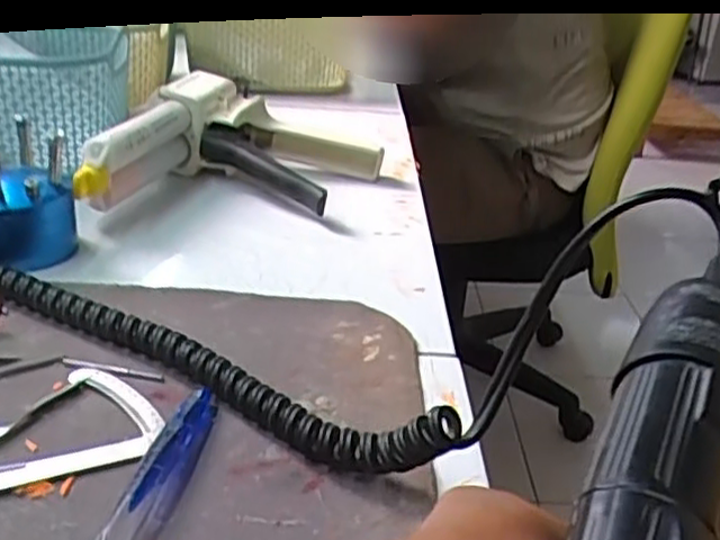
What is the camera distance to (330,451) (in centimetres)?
27.9

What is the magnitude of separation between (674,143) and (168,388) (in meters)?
2.37

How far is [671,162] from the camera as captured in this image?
2349 millimetres

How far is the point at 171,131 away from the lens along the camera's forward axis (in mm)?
495

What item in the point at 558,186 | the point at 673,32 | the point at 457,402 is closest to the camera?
the point at 457,402

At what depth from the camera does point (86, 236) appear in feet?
1.45

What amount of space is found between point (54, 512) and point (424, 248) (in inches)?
10.03

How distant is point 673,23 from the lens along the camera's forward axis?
112.9 cm

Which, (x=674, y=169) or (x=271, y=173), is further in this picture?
(x=674, y=169)

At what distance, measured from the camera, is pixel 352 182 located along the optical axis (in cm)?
54.0

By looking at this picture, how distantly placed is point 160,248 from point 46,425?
167 millimetres

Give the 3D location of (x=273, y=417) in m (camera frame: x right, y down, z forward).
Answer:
(-0.033, 0.056, 0.296)

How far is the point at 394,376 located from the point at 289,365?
4.6cm

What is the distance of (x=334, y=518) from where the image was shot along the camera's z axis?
26.1 centimetres

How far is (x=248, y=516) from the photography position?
259mm

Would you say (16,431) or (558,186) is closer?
(16,431)

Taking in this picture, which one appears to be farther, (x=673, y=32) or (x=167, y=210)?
(x=673, y=32)

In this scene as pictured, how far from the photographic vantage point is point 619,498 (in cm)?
14.2

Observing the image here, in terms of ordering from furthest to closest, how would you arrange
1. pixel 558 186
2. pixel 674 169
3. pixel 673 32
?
pixel 674 169 > pixel 558 186 > pixel 673 32

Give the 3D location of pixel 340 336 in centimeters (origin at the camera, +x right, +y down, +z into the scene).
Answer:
(-0.9, 3.1, 36.4)

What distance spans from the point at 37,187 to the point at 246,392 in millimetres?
173

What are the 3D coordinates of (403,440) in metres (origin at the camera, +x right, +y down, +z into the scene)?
(0.014, 0.056, 0.259)

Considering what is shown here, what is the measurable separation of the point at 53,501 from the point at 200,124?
0.30 metres
